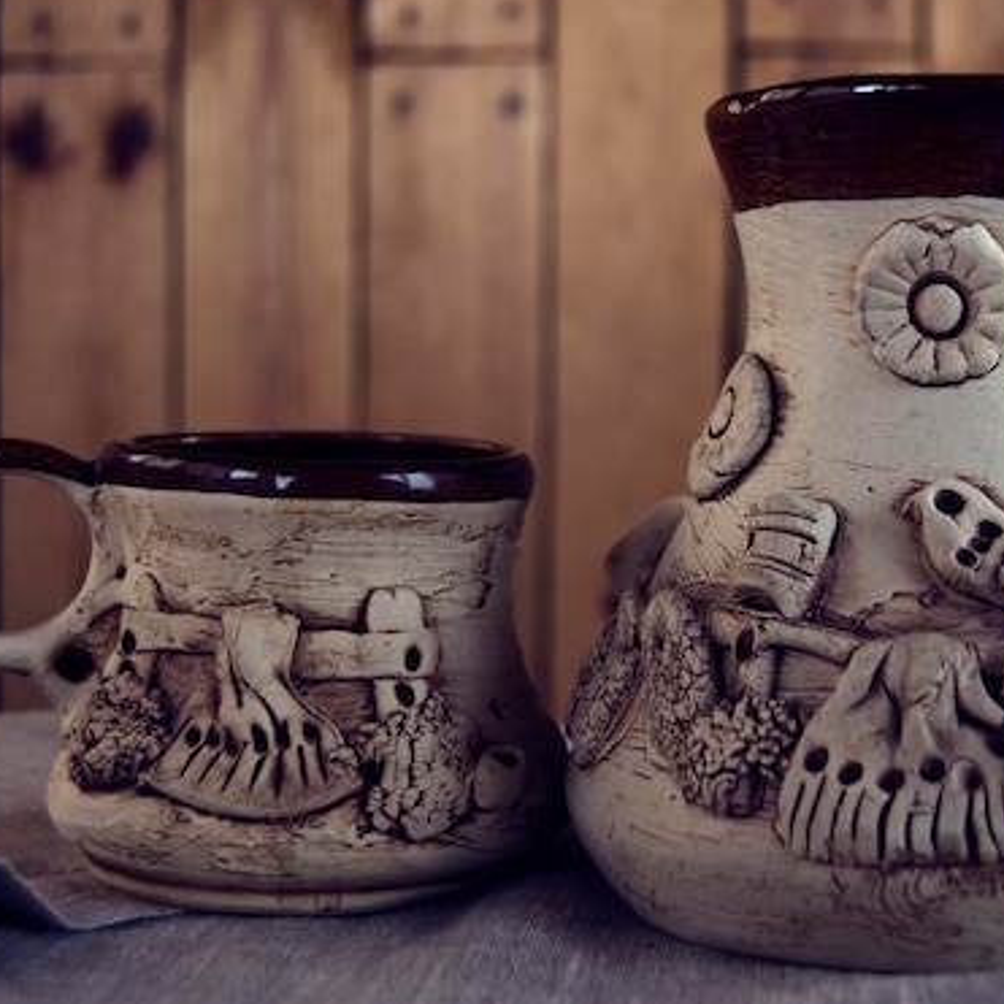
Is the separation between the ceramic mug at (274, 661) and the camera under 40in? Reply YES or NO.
YES

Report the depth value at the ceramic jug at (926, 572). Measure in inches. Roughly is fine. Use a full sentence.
The ceramic jug at (926, 572) appears at a camera distance of 22in.

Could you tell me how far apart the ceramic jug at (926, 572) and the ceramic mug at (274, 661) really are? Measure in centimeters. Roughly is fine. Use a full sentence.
The actual distance between the ceramic jug at (926, 572) and the ceramic mug at (274, 661) is close to 13cm.

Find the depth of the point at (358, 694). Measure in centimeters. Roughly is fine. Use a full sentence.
Measured from the camera, the point at (358, 694) is 59cm away.

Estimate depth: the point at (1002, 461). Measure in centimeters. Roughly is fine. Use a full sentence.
The range from the camera to the point at (1002, 461) is 56cm.

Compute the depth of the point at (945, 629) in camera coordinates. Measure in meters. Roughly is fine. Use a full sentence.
The point at (945, 629) is at a depth of 0.55m.

